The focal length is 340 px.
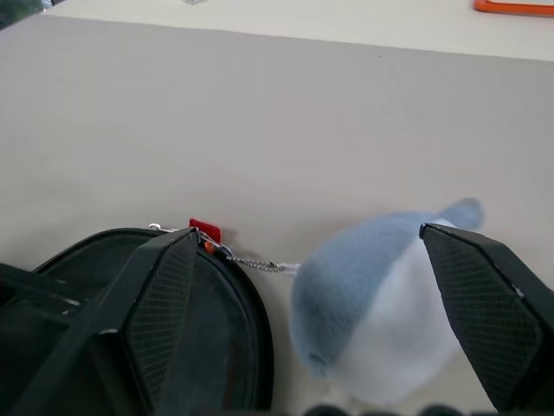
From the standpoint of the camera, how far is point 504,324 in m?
0.068

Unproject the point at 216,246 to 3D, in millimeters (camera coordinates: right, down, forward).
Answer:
(-35, 24, 213)

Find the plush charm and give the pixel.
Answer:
(381,304)

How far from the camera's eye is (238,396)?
0.496ft

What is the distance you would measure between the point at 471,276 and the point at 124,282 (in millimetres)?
79

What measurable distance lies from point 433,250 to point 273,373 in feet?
0.332

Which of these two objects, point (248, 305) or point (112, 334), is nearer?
point (112, 334)

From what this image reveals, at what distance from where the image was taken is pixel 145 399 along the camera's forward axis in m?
0.065

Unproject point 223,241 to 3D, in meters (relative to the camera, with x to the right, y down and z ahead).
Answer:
(-0.032, 0.022, 0.228)

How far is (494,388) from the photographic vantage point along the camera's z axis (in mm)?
71

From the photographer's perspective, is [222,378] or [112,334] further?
[222,378]

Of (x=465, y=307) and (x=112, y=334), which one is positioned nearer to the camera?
(x=112, y=334)

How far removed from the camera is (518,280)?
0.223 feet

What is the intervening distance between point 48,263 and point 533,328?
9.38 inches

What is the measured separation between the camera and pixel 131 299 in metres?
0.064

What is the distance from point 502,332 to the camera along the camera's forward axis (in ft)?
0.224

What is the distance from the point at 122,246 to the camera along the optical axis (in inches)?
8.07

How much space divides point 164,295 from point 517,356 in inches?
2.88
